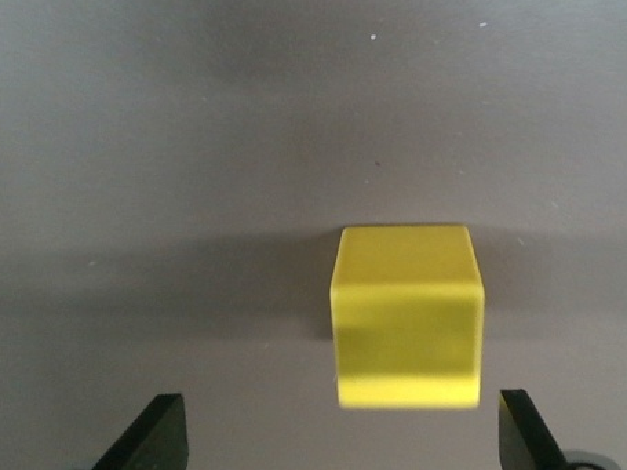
Operator: Does the block appear on the left or right relative to the tool tip?
Robot: right
Operator: How far is it, along the gripper's heading, from the fingertips to the block, in inches?
Robot: 0.7
Operator: Up or down in my own frame, to aim at the block?
Robot: up
